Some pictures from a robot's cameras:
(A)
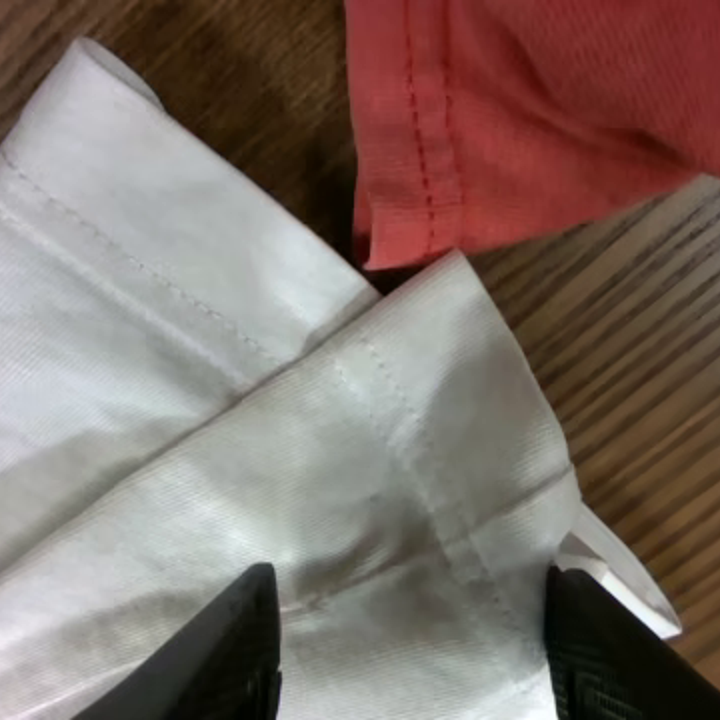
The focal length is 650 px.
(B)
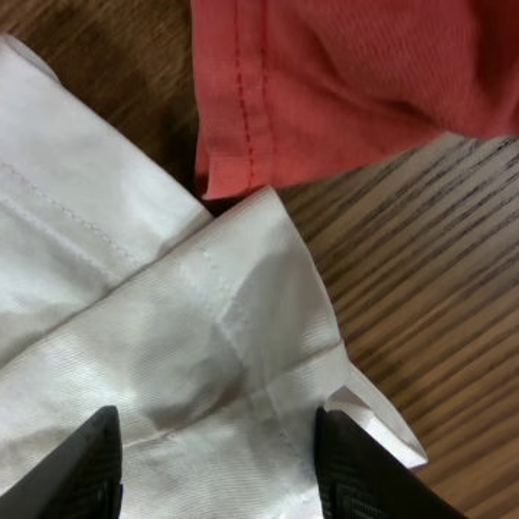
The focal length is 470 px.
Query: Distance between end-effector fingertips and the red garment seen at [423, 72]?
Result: 0.074 m
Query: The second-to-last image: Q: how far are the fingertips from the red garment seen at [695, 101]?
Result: 0.075 m
